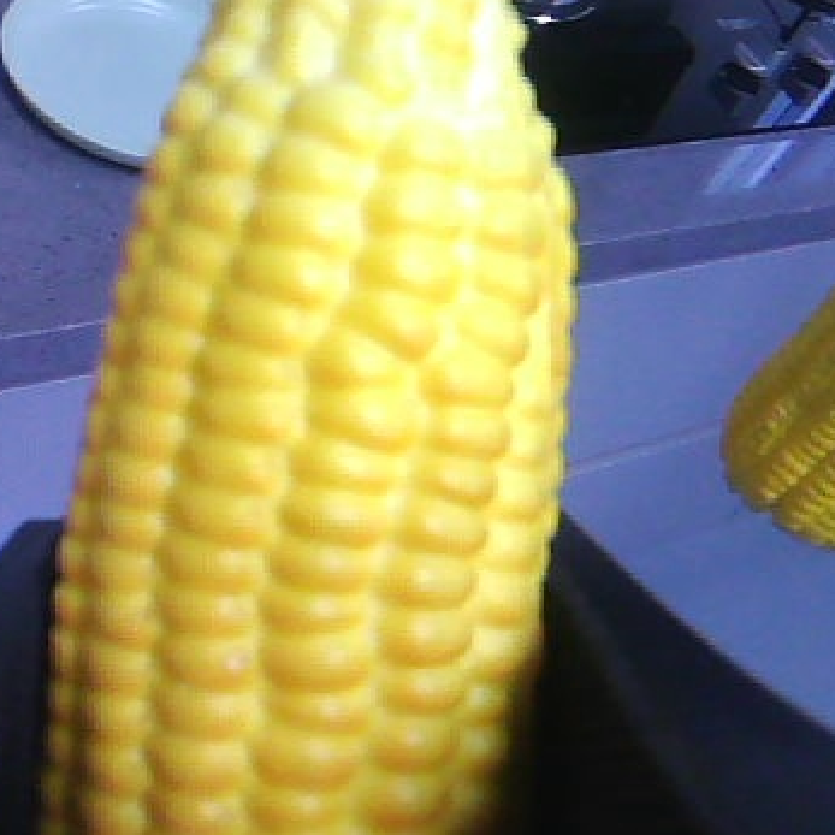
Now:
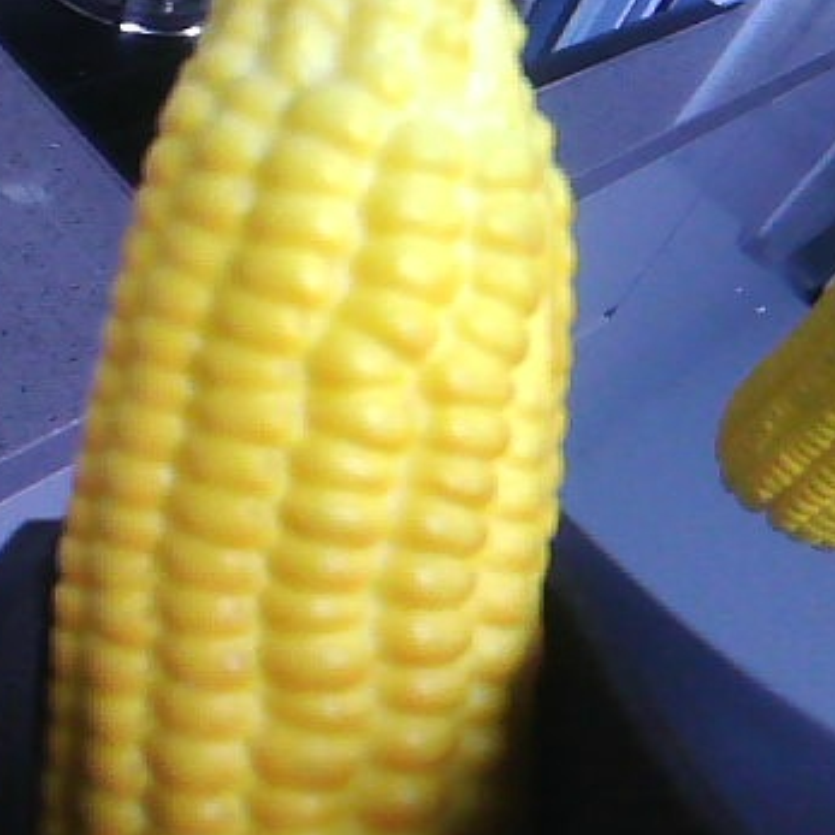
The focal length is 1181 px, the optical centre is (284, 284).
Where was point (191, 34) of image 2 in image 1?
[546, 21]
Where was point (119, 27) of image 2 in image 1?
hidden
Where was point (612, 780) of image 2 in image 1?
on the gripper
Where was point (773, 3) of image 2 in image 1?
out of view
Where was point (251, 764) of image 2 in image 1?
on the gripper
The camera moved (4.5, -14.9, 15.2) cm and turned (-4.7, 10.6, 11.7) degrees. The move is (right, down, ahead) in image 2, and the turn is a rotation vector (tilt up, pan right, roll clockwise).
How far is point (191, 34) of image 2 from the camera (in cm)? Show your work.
Match in image 1: (546, 21)
Lens distortion: small
Corrected for the turn = (546, 21) rotated by (4.7, -10.6, -11.7) degrees = (260, -102)
Parallax in y = -102 − 34 = -136 px
Pixels from centre = -102 − 284 = -386 px
Depth = (focal length × move down − pixels from centre × move ahead) ÷ parallax = (1181 × (-14.9) − (-386) × 15.2) ÷ (-136) = (-17596.9 − (-5867.2)) ÷ (-136) = -11729.7 ÷ (-136) = 86.2 cm
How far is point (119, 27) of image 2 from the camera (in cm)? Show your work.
Match in image 1: hidden, so can't triangulate
Estimated depth ≈ 84.3 cm
